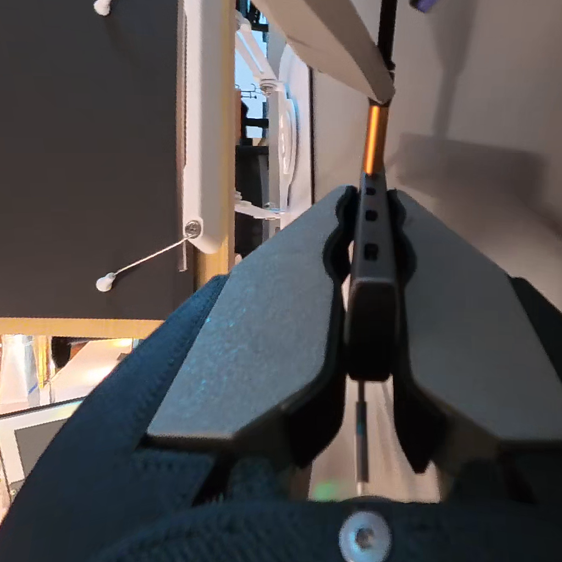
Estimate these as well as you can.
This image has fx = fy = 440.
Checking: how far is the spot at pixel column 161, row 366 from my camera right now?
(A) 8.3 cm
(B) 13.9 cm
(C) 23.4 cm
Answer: A
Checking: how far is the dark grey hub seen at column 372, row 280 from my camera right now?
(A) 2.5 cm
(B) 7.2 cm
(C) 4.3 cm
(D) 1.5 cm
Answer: B
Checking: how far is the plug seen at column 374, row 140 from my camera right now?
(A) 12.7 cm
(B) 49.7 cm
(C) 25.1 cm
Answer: A
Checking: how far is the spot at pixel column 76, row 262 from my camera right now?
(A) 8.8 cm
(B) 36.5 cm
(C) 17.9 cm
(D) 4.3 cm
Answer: B
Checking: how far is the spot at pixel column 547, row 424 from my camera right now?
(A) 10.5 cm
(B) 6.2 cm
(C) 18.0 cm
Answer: B
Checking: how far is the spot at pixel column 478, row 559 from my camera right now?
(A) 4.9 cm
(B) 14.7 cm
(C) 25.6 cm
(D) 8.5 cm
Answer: A
